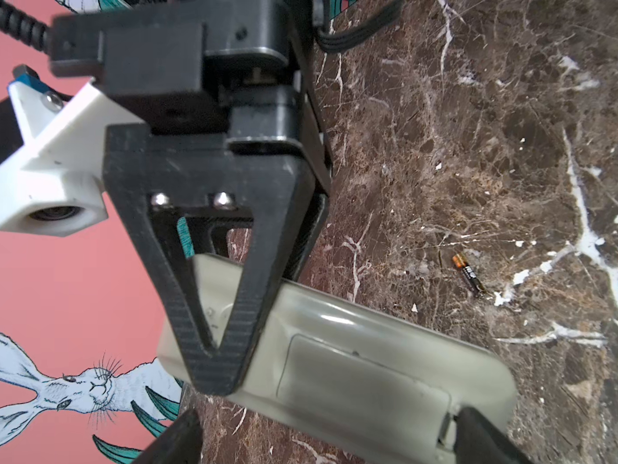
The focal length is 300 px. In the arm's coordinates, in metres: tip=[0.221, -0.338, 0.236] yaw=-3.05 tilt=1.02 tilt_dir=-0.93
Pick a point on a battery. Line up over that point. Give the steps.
Battery: at (460, 261)
Spot straight below the gripper: (344, 422)
Error right in the image ≈ -0.005 m (as if seen from straight overhead; perspective puts the point's pixel right of the landing spot)
Error up in the image ≈ 0.108 m
Image right, in the arm's axes = (cos(yaw), sin(yaw)) = (cos(-3.05), sin(-3.05)) = (-0.996, -0.091)
Image up, in the arm's axes = (-sin(yaw), cos(yaw)) = (0.091, -0.996)
Move = error right * image right + error up * image up = -0.005 * (-0.996, -0.091) + 0.108 * (0.091, -0.996) = (0.015, -0.107) m
New position = tip + move = (0.221, -0.338) + (0.015, -0.107) = (0.236, -0.445) m
Length of the move = sqrt(0.015^2 + (-0.107)^2) = 0.108 m
Lined up before the move (within 0.02 m)? 0.108 >= 0.02, so no
